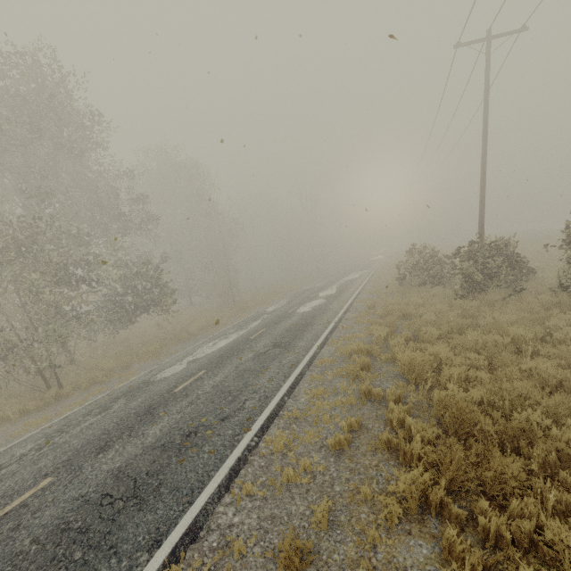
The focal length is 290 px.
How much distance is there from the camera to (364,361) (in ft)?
26.8

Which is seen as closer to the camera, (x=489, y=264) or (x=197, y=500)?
(x=197, y=500)

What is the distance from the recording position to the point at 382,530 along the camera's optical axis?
363 cm

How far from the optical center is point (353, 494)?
4.23m

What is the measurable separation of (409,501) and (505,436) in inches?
79.1

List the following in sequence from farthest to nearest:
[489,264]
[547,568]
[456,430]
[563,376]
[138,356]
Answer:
1. [138,356]
2. [489,264]
3. [563,376]
4. [456,430]
5. [547,568]

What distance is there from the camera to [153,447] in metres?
6.13

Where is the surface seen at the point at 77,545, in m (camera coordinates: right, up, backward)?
(-2.98, -3.73, -4.09)

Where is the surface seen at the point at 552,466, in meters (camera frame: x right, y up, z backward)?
(3.78, -2.56, -4.04)

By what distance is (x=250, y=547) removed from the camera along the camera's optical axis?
3.77m

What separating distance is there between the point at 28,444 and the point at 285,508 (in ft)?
25.4

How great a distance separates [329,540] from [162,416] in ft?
17.6

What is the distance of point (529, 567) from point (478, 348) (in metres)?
5.44

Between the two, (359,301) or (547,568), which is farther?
(359,301)

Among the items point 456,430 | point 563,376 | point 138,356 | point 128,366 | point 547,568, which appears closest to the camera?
point 547,568

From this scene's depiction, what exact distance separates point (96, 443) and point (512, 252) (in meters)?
15.7

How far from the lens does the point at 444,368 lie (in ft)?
21.7

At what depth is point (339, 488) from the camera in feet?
14.4

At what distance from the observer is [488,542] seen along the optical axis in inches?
132

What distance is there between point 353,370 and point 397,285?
12.4 meters

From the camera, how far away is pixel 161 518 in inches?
169

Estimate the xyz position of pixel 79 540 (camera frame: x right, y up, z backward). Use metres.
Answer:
(-3.00, -3.72, -4.17)

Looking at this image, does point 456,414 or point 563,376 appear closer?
point 456,414
